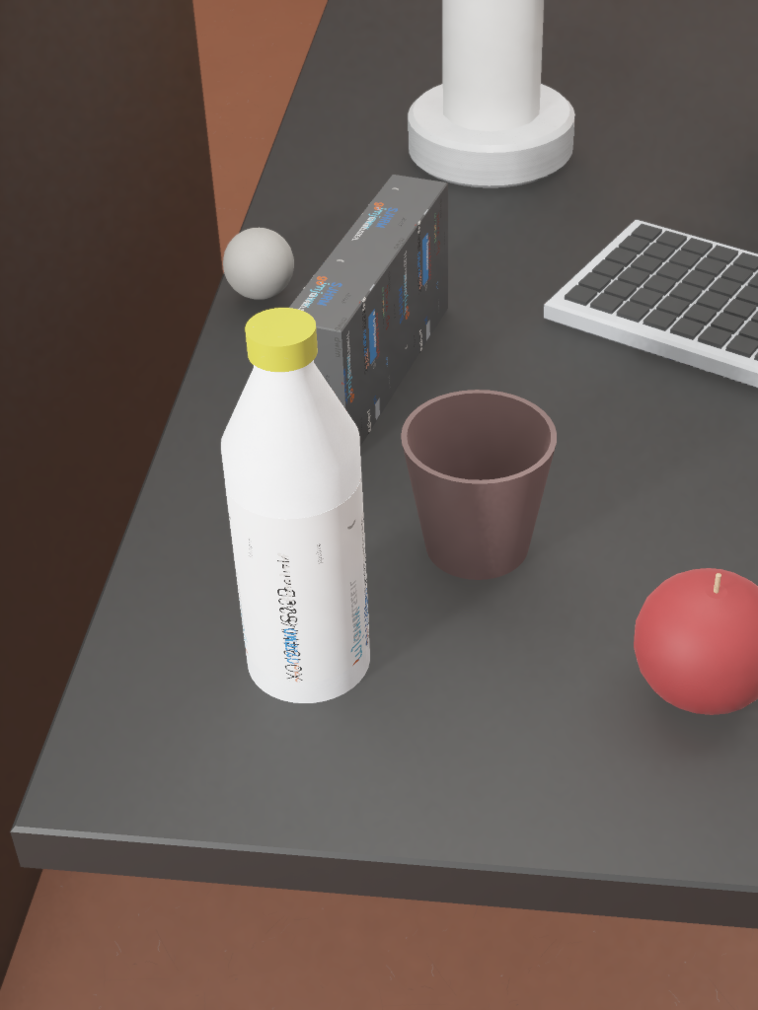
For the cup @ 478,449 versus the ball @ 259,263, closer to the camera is the cup.
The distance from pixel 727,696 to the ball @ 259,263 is 46 centimetres.
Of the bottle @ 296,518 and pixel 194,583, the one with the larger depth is pixel 194,583.
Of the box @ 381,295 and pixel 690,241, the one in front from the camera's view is the box @ 381,295.
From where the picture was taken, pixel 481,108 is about 113 centimetres away.
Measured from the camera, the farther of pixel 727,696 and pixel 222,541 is pixel 222,541.
